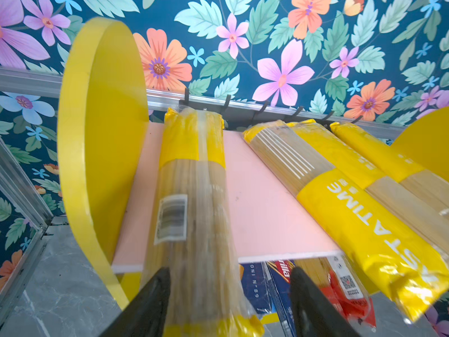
Question: How far forward, along the gripper's axis, is the white label at pixel <170, 220> from the tips of the jaws? Report lengths in centimeters.
Answer: 5.5 cm

Question: whats the distance to the yellow bag at pixel <396, 259> from the gripper fingers
Report lengths in centimeters.
Answer: 17.0 cm

Question: Left or right of the claw is the white label at pixel <170, 220>?
Answer: left

